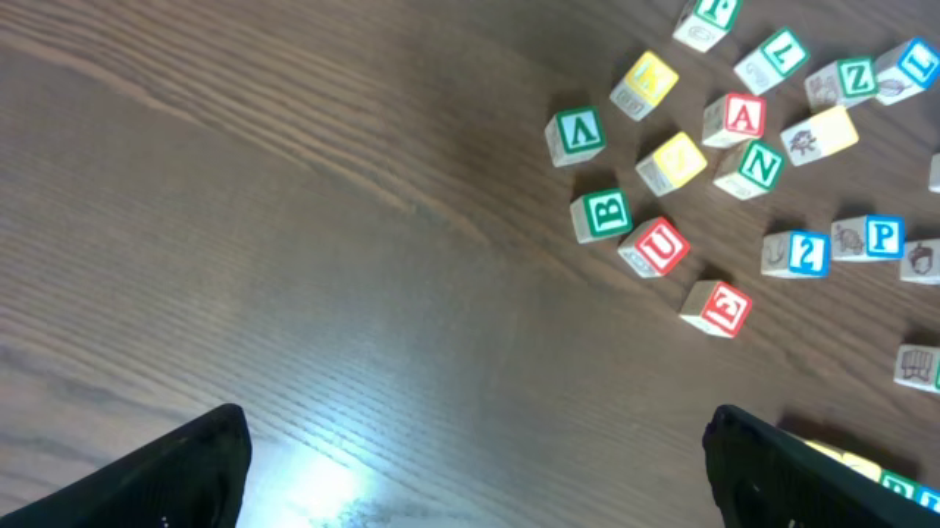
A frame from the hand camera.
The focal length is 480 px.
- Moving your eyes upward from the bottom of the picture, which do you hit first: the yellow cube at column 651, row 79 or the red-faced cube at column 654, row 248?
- the red-faced cube
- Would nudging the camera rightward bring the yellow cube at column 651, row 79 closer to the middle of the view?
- yes
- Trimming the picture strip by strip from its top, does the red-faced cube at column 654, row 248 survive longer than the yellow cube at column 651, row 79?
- yes
